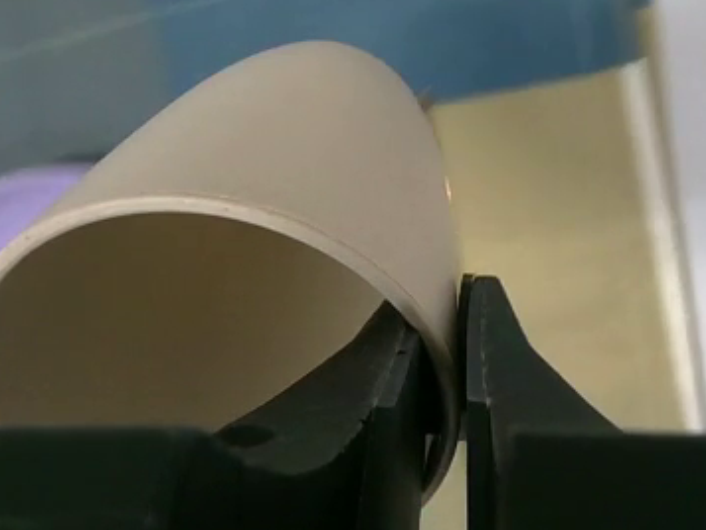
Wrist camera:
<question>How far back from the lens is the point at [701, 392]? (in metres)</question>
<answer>approx. 0.301 m</answer>
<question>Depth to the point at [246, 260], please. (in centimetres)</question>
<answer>approx. 18.5 cm</answer>
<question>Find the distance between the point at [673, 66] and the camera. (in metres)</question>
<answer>approx. 0.272 m</answer>
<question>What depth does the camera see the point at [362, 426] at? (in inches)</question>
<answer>approx. 3.2 in</answer>
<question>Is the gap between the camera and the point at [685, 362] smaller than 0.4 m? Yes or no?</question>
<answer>yes</answer>
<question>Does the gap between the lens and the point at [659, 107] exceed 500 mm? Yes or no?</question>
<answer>no</answer>
